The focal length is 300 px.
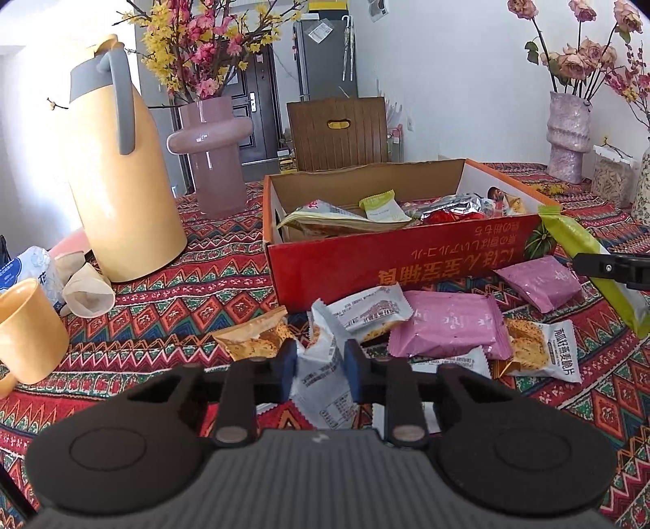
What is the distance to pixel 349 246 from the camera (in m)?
0.235

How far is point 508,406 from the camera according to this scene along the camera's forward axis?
6.2cm

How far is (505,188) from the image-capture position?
361mm

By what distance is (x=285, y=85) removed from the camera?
3.962 meters

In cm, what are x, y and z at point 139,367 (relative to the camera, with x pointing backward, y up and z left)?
(-22.0, -8.3, 15.9)

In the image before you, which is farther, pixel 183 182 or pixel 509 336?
pixel 183 182

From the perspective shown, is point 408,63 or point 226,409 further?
point 408,63

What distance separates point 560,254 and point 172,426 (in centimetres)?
43.4

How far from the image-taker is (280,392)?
0.093 meters

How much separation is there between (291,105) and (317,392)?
121.9cm

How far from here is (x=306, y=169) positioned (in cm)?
119.0

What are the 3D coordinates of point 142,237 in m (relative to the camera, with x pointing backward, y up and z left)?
(-0.328, 0.042, 0.222)

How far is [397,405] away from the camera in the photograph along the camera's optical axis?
2.85 inches

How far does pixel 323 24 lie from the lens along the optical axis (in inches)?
90.06

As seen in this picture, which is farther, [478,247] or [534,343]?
[478,247]

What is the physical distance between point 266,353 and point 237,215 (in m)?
0.340

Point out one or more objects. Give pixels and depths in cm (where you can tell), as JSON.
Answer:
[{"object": "blue-labelled bag", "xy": [28, 270]}, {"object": "cracker packet", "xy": [544, 350], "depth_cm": 18.5}, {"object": "pink packet", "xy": [449, 325], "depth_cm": 20.9}, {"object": "yellow jug", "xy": [122, 195], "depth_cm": 29.2}, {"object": "red box", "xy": [402, 260], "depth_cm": 25.2}]

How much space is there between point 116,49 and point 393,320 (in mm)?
384
